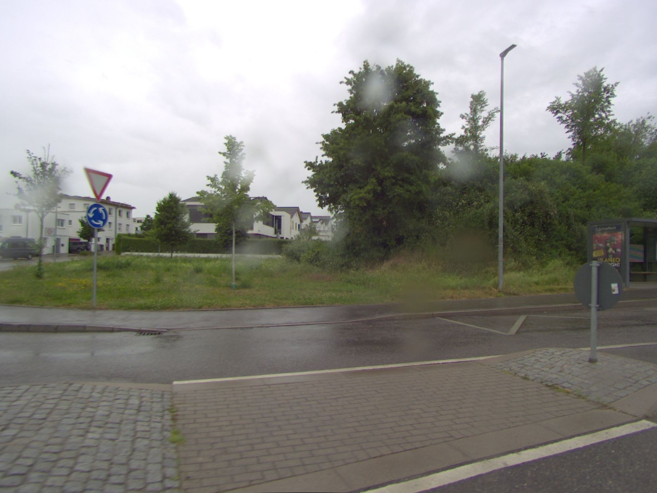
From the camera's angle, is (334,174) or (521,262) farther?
(334,174)

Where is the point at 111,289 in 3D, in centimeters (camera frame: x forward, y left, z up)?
(1249, 690, -131)

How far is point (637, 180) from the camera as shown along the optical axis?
21.7m

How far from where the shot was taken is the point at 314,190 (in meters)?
20.7

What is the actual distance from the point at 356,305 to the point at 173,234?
1051 inches

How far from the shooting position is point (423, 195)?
2168 centimetres

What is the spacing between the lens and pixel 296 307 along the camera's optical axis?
35.8ft

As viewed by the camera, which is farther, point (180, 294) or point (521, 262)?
point (521, 262)

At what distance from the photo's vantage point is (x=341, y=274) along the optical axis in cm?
1810

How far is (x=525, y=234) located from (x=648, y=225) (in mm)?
4991

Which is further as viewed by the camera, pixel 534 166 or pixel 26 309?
pixel 534 166

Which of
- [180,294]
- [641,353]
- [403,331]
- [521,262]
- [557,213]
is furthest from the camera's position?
[557,213]

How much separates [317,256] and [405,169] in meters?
7.30

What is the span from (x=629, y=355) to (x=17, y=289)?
44.9ft

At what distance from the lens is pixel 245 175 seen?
14.2 metres

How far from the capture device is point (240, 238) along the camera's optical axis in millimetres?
38561

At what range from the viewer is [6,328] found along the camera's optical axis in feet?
24.3

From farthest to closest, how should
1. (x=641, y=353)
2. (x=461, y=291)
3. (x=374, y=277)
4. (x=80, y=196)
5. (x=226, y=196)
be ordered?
(x=80, y=196), (x=374, y=277), (x=226, y=196), (x=461, y=291), (x=641, y=353)

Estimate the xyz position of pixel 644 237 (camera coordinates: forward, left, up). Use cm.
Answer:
(1834, -1371, 39)

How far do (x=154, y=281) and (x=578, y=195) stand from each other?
1955 centimetres

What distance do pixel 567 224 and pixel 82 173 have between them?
19.5m

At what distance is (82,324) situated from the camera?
7784 millimetres

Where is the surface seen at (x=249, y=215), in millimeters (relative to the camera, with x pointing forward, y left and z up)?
(13890, 2738, 1032)
